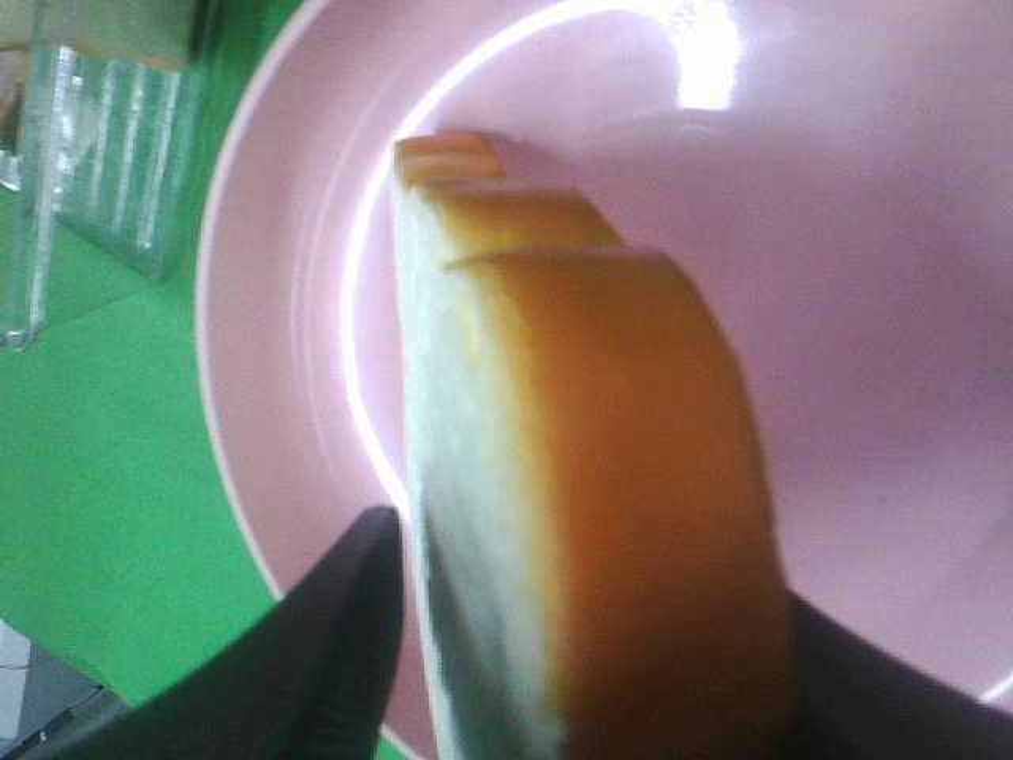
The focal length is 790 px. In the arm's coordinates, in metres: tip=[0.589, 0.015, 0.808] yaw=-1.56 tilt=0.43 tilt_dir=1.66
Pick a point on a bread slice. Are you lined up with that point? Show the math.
Bread slice: pixel (603, 592)
Going straight down, the gripper lands at: (624, 386)
Offset right in the picture: about 0.026 m, ignoring height (the point only appears left of the landing spot because of the viewpoint)
Offset up in the picture: about 0.036 m, ignoring height (the point only appears below the landing spot because of the viewpoint)
Picture right, in the arm's axes = (cos(yaw), sin(yaw)) = (cos(-1.56), sin(-1.56)) = (0.011, -1.000)
Picture up, in the arm's axes = (-sin(yaw), cos(yaw)) = (1.000, 0.011)
Move = offset right * picture right + offset up * picture up = 0.026 * (0.011, -1.000) + 0.036 * (1.000, 0.011) = (0.036, -0.026) m
Target = tip + move = (0.589, 0.015) + (0.036, -0.026) = (0.625, -0.011) m
Length of the move = sqrt(0.036^2 + (-0.026)^2) = 0.044 m
Lined up (within 0.02 m)? 0.044 >= 0.02, so no
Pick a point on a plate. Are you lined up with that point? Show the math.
Plate: pixel (814, 151)
Going straight down, the gripper lands at: (624, 386)
Offset right in the picture: about 0.032 m
Offset up in the picture: about 0.054 m
Picture right, in the arm's axes = (cos(yaw), sin(yaw)) = (cos(-1.56), sin(-1.56)) = (0.011, -1.000)
Picture up, in the arm's axes = (-sin(yaw), cos(yaw)) = (1.000, 0.011)
Move = offset right * picture right + offset up * picture up = 0.032 * (0.011, -1.000) + 0.054 * (1.000, 0.011) = (0.054, -0.031) m
Target = tip + move = (0.589, 0.015) + (0.054, -0.031) = (0.643, -0.016) m
Length of the move = sqrt(0.054^2 + (-0.031)^2) = 0.062 m
Lined up (within 0.02 m)? 0.062 >= 0.02, so no
